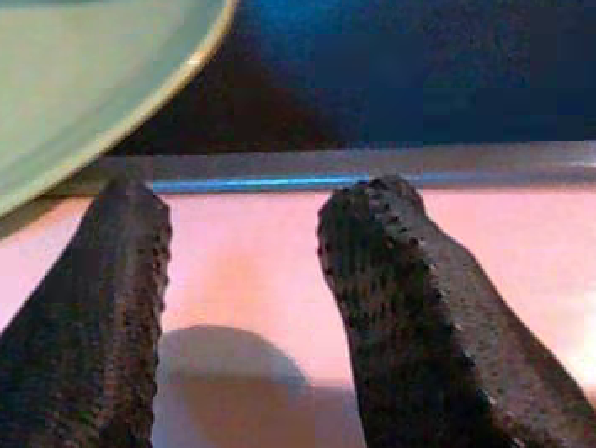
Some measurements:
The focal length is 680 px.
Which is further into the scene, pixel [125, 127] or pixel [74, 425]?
pixel [125, 127]
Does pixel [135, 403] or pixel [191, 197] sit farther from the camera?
pixel [191, 197]
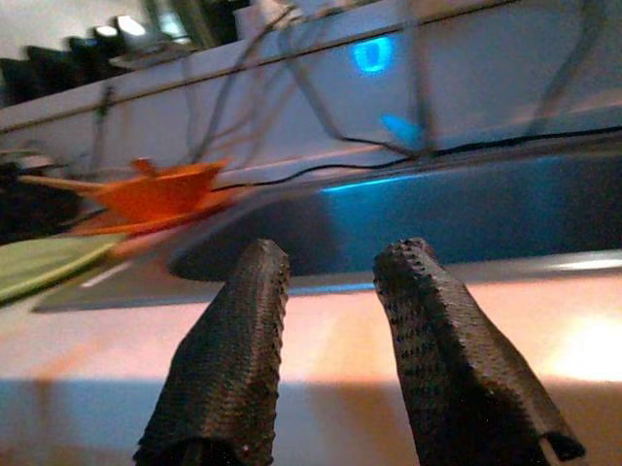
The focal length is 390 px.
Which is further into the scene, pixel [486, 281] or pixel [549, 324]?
pixel [486, 281]
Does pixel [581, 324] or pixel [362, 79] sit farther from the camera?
pixel [362, 79]
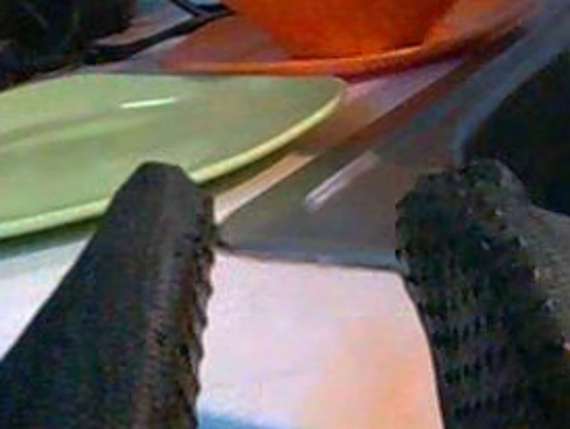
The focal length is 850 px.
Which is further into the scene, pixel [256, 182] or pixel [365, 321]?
pixel [256, 182]
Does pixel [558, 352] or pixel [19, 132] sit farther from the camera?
pixel [19, 132]
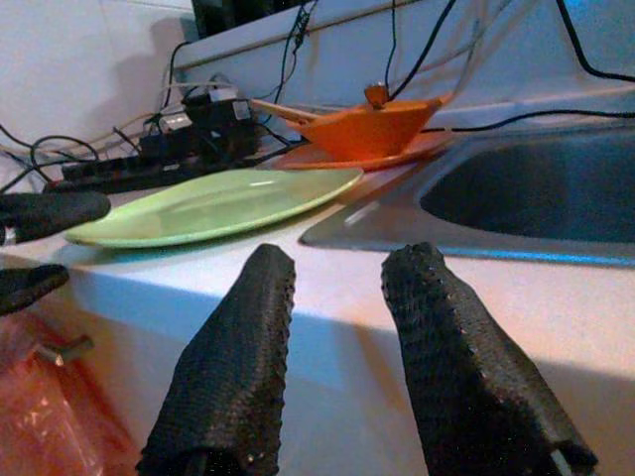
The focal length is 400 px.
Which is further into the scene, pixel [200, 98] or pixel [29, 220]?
pixel [200, 98]
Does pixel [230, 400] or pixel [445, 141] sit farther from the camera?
pixel [445, 141]
